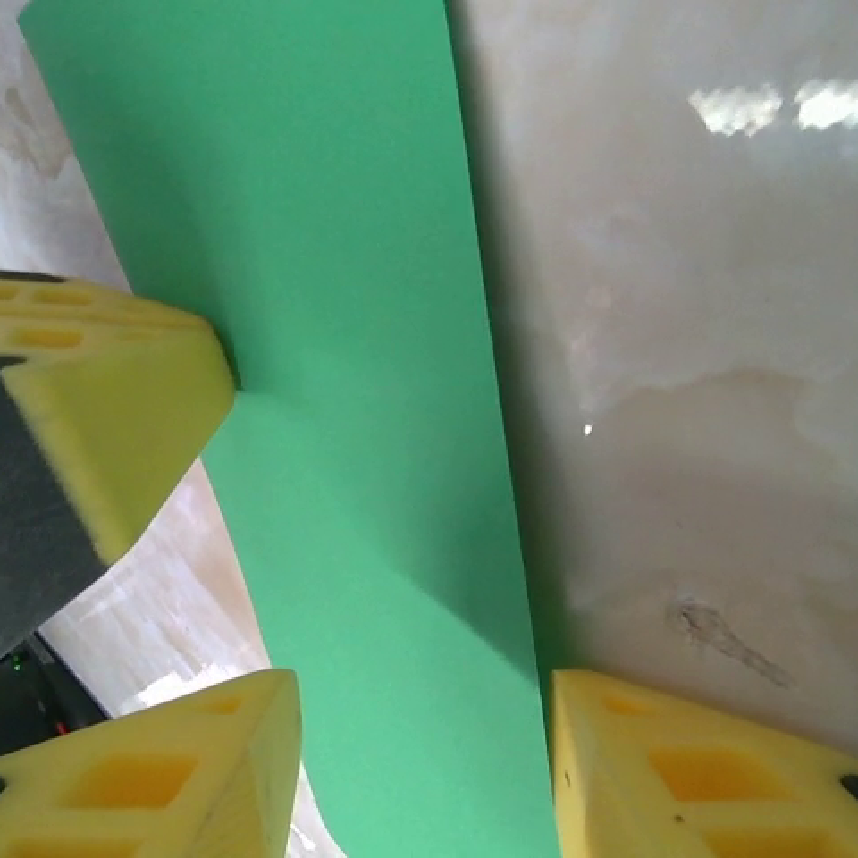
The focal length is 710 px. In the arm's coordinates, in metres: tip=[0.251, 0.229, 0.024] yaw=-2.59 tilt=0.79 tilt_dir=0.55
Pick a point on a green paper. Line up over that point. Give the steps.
Green paper: at (270, 143)
Spot straight below the gripper: (490, 652)
Error right in the picture ≈ -0.040 m
Error up in the picture ≈ 0.067 m
Picture right, in the arm's axes = (cos(yaw), sin(yaw)) = (cos(-2.59), sin(-2.59)) = (-0.852, -0.524)
Picture up, in the arm's axes = (-sin(yaw), cos(yaw)) = (0.524, -0.852)
Move = error right · picture right + error up · picture up = -0.040 · (-0.852, -0.524) + 0.067 · (0.524, -0.852) = (0.069, -0.036) m
New position = tip + move = (0.251, 0.229) + (0.069, -0.036) = (0.320, 0.193) m
Distance to move = √(0.069² + (-0.036)²) = 0.078 m
Lined up to begin with (within 0.02 m)? 0.078 ≥ 0.02, so no
